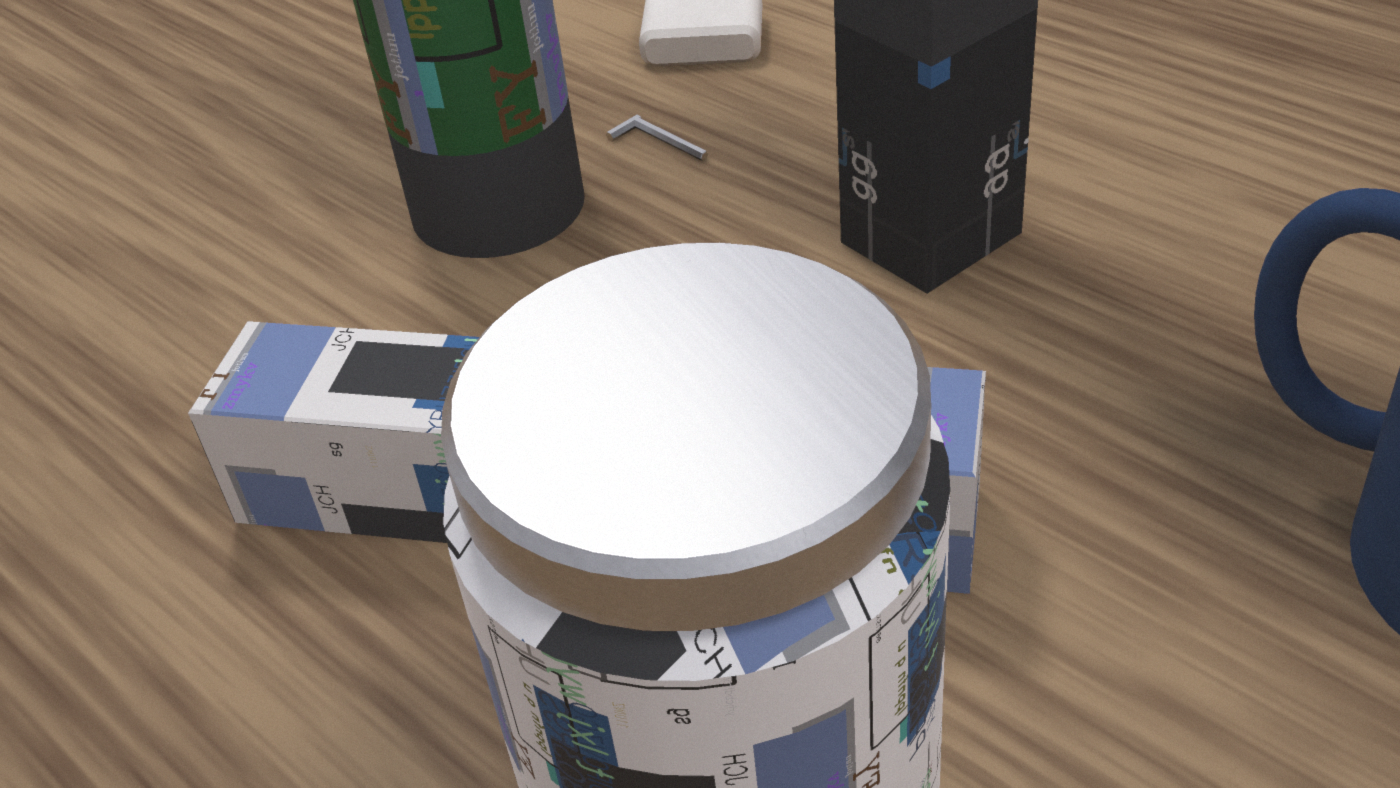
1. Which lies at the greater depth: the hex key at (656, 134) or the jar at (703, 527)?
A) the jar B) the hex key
B
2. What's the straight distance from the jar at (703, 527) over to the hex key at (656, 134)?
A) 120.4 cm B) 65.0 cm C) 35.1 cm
C
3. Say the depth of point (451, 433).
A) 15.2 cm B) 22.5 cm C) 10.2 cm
B
